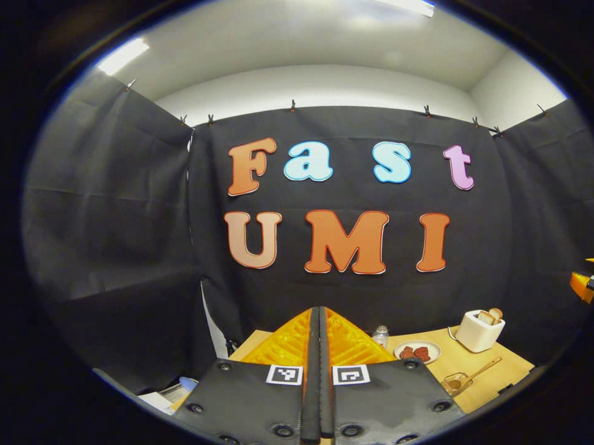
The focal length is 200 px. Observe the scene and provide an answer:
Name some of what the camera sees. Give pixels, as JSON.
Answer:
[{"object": "chopstick holder", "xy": [479, 331]}]

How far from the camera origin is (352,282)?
2.663ft

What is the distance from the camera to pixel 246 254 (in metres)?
0.974

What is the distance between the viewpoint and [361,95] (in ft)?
2.965

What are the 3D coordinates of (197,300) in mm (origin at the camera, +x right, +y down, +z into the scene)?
(-598, 513, 982)

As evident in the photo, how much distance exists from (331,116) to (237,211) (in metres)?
0.744

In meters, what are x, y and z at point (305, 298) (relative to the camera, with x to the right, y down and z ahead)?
(0.034, 0.406, 0.870)

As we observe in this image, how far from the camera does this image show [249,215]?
0.964 metres

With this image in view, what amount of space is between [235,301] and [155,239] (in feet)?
2.032

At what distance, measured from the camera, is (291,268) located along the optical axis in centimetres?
89.3

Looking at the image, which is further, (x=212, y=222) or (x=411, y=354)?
(x=212, y=222)

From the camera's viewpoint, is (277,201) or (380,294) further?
(277,201)

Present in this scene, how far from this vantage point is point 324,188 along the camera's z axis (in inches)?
34.18

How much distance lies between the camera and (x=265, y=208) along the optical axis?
94.1cm

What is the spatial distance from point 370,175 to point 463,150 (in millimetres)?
586

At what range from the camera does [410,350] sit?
53.7 cm

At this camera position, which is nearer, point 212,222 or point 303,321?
point 303,321

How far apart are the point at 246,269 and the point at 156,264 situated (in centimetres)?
47.3
